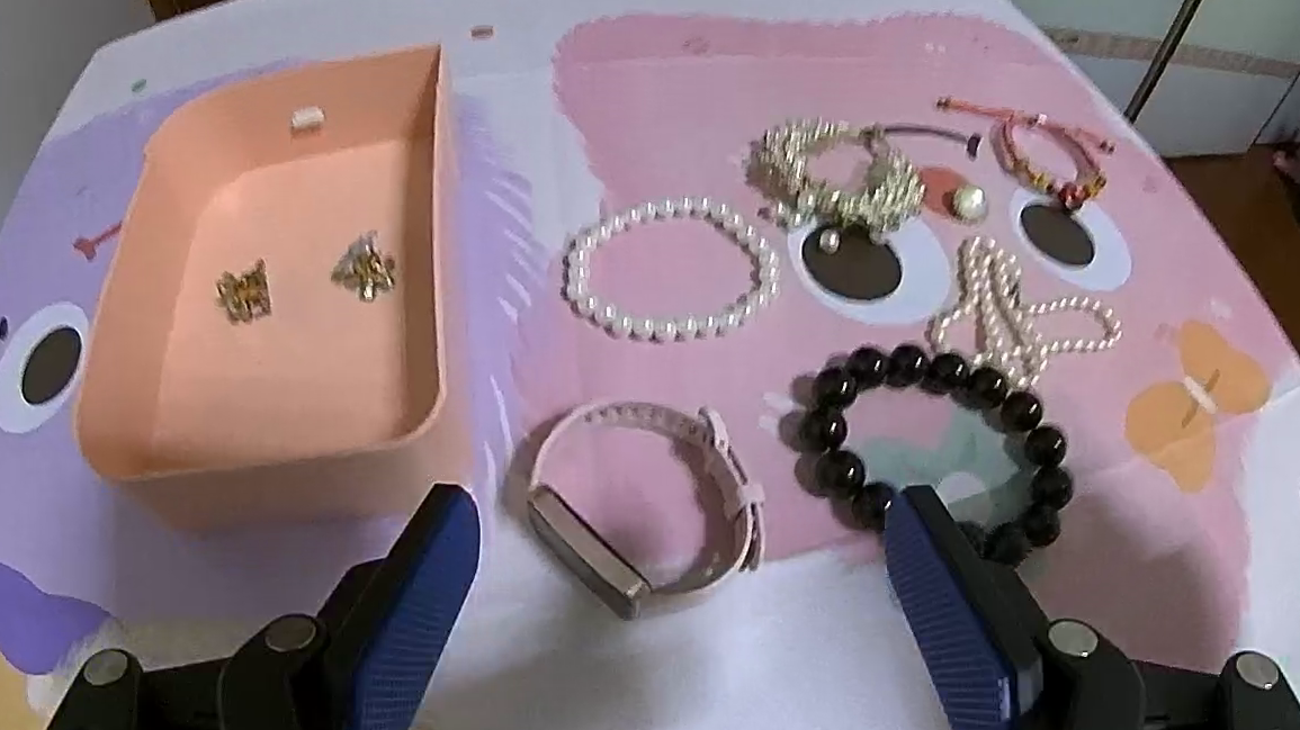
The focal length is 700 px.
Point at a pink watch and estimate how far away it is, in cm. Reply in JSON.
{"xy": [562, 529], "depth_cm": 17.3}
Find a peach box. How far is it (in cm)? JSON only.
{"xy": [324, 407], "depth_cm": 21.1}
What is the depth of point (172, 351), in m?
0.217
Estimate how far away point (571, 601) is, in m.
0.184
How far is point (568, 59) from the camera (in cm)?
33.3
